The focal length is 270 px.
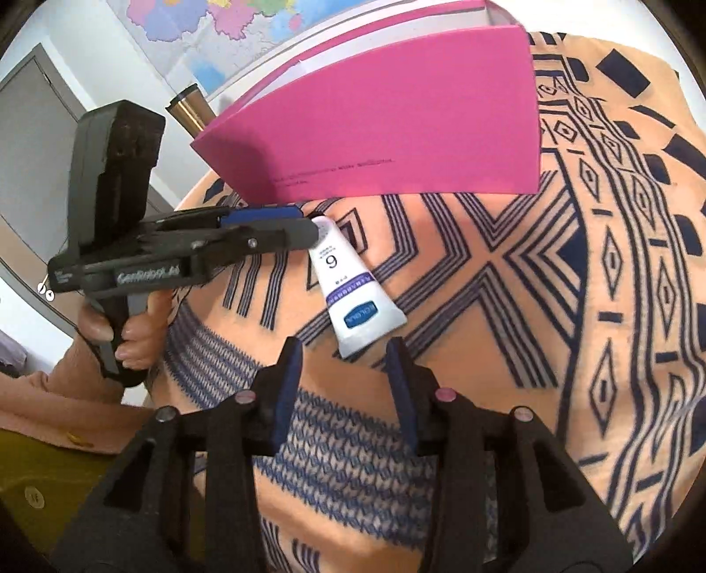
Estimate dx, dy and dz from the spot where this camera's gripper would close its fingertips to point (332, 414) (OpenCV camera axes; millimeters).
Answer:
(-6, 31, -9)

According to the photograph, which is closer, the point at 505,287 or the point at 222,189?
the point at 505,287

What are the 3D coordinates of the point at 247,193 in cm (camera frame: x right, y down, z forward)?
(-10.2, -9.0, 27.2)

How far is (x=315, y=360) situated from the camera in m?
0.144

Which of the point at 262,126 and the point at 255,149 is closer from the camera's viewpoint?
the point at 262,126

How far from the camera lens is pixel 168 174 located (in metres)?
1.086

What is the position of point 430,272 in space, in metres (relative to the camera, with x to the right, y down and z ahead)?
(0.048, -0.002, 0.143)

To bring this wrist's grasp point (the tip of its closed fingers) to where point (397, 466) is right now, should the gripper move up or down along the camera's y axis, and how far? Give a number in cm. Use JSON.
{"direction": "down", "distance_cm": 4.3}

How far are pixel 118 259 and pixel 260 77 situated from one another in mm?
542

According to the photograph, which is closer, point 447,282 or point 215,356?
point 447,282

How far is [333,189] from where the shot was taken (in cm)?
21.6

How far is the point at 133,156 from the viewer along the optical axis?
117 millimetres

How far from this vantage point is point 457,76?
0.315ft

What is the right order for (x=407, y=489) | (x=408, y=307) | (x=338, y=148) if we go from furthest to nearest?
(x=338, y=148), (x=408, y=307), (x=407, y=489)

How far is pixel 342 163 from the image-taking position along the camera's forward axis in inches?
7.30

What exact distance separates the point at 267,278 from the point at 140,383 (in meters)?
0.145

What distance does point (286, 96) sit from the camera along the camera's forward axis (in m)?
0.144

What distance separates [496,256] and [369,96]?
11.2 centimetres

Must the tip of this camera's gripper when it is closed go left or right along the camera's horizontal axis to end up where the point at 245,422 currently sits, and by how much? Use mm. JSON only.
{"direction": "left", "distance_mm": 30}

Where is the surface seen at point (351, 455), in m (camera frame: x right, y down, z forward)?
(0.004, 0.081, 0.104)

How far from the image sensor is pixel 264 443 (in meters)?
0.064

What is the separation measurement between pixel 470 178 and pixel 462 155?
0.061 ft

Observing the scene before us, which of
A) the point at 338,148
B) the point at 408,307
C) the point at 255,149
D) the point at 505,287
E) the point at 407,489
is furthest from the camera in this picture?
the point at 255,149

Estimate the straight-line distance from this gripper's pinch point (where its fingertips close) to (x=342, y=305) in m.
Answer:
0.025

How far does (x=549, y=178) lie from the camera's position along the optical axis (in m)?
0.133

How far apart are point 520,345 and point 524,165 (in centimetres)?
10.2
